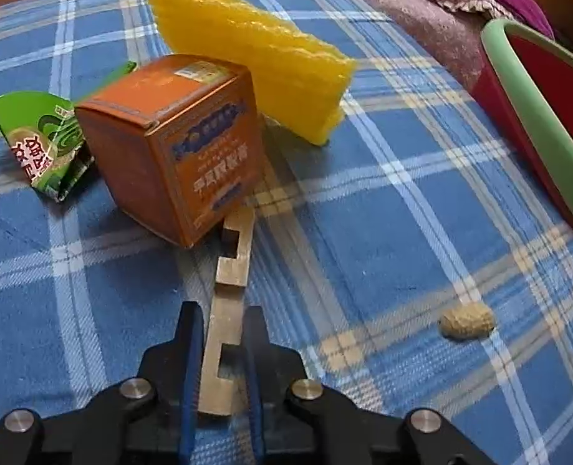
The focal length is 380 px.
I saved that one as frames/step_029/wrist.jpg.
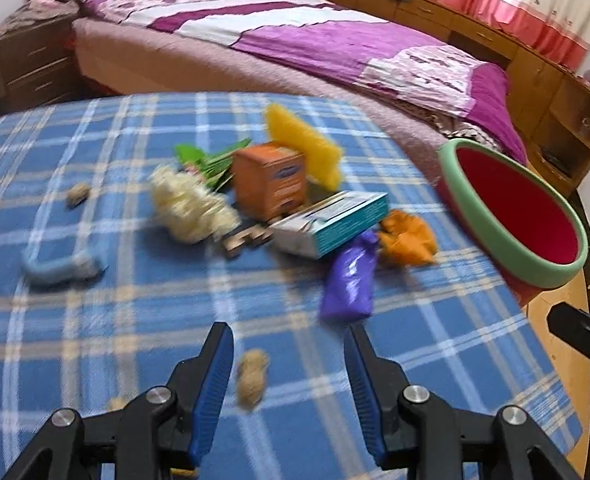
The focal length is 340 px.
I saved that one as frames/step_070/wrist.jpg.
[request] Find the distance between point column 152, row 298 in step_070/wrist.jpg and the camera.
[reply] 20.7 cm.
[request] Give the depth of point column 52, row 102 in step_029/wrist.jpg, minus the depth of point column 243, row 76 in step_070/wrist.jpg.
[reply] -71.0 cm.
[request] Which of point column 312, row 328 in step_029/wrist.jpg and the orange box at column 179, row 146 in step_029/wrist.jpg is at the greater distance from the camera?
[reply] Point column 312, row 328 in step_029/wrist.jpg.
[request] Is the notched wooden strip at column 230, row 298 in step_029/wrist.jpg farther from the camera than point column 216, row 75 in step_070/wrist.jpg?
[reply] No.
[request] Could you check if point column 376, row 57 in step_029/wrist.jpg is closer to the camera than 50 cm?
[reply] Yes.
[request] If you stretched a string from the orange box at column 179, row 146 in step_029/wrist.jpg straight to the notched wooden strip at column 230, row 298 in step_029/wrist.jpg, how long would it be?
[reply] 5.7 cm.
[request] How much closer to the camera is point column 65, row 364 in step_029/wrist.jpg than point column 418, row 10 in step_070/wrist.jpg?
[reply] 222.7 cm.
